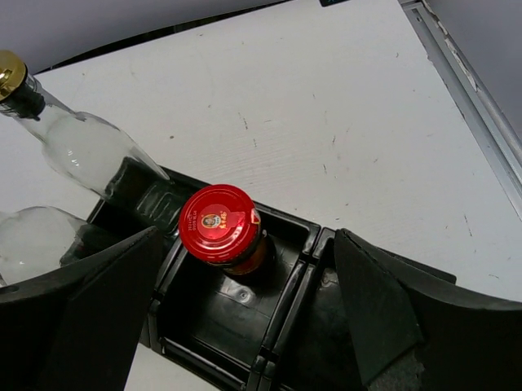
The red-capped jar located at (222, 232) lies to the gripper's left.
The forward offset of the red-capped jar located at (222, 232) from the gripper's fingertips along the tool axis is 5.7 centimetres.
